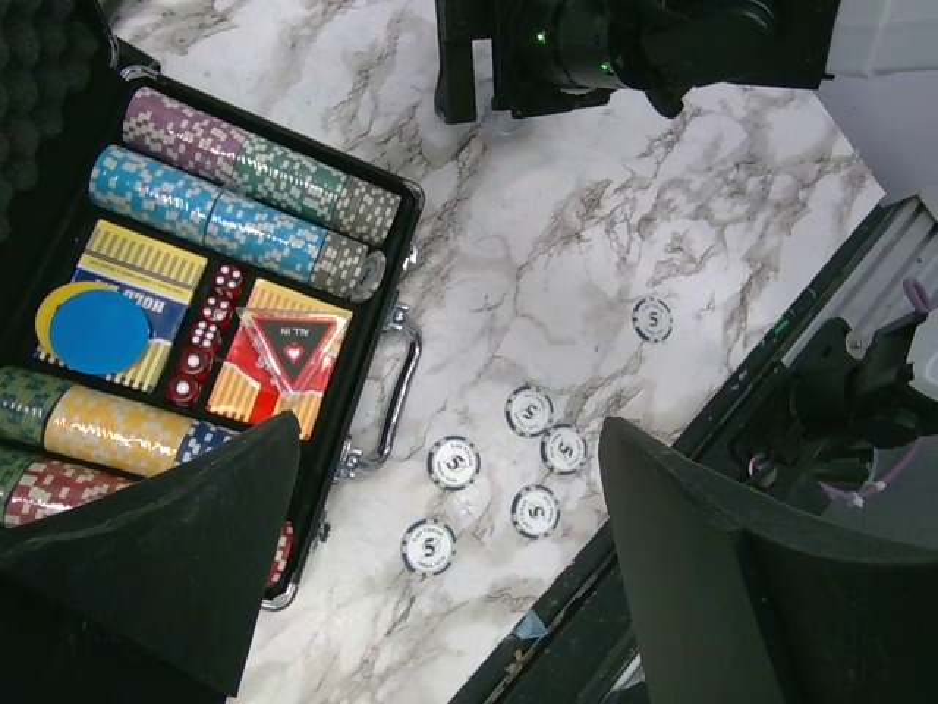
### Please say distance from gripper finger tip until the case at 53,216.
316mm.

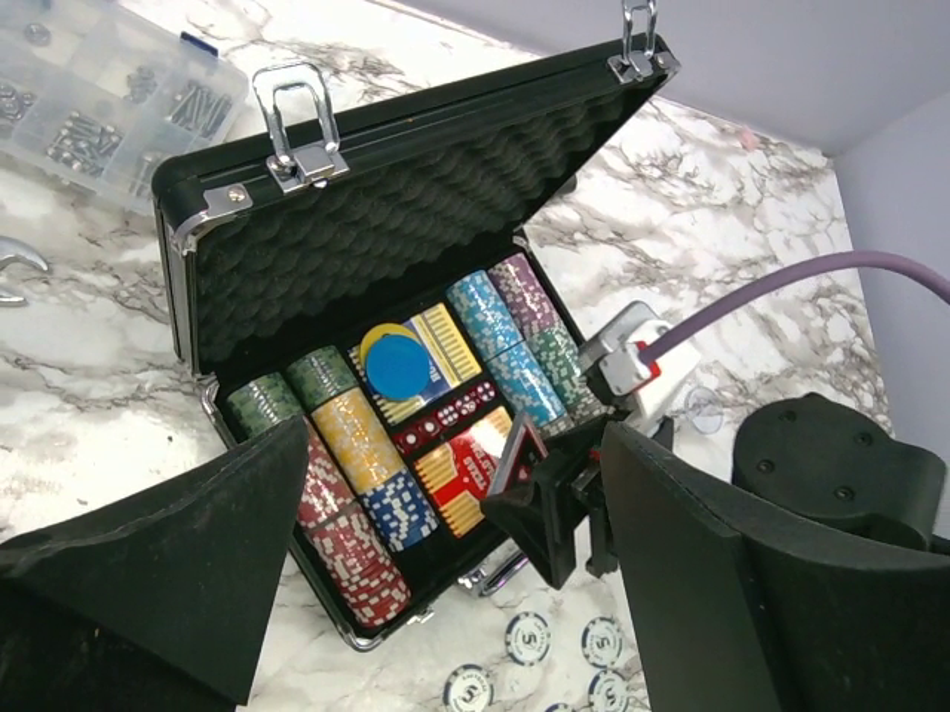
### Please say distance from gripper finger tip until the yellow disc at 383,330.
303mm.

